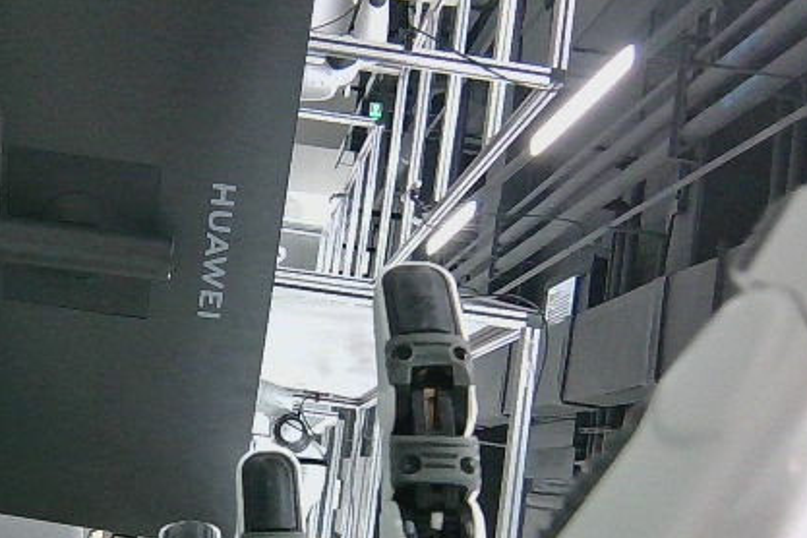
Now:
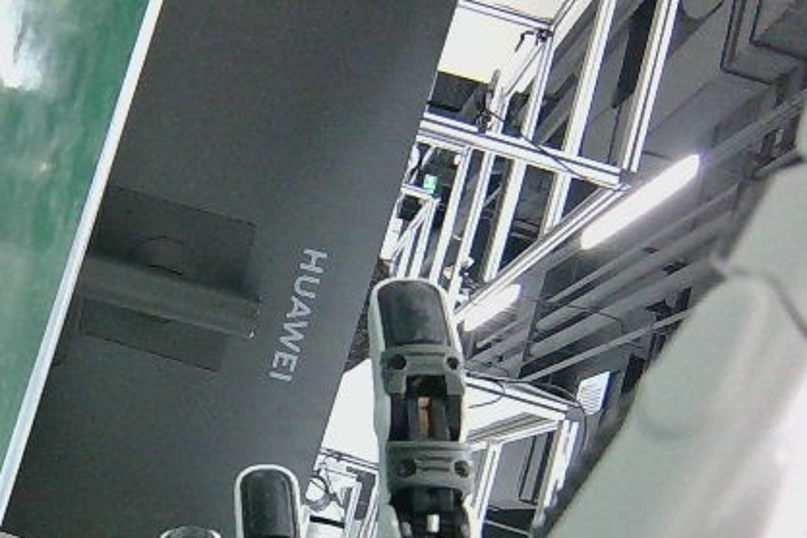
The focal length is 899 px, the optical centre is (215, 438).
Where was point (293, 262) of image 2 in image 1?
[203, 199]
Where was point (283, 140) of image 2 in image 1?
[175, 78]
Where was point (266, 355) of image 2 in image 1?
[191, 295]
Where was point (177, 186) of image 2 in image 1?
[77, 140]
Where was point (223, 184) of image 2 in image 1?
[122, 131]
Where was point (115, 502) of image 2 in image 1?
[67, 461]
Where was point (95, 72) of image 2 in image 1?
out of view
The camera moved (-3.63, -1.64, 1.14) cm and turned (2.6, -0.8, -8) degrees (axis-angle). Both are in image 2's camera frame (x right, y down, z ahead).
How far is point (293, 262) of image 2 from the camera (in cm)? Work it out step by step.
In image 1: (203, 199)
Lens distortion: small
Without the rotation = (203, 199) rotated by (-2.6, 0.8, 8) degrees = (246, 244)
Shift in x = 246 - 293 = -47 px
Pixels from centre = 246 - 215 = 31 px
Depth = (focal length * move right - pixels from centre * move ahead) / shift = (899 * (-3.63) - 31 * 1.14) / (-47) = (-3263.37 - 35.34) / (-47) = -3298.71 / (-47) = 70.2 cm
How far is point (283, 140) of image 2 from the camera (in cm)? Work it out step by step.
In image 1: (175, 78)
Lens distortion: small
Without the rotation = (175, 78) rotated by (-2.6, 0.8, 8) degrees = (235, 123)
Shift in x = 235 - 283 = -48 px
Pixels from centre = 235 - 215 = 20 px
Depth = (focal length * move right - pixels from centre * move ahead) / shift = (899 * (-3.63) - 20 * 1.14) / (-48) = (-3263.37 - 22.8) / (-48) = -3286.17 / (-48) = 68.5 cm
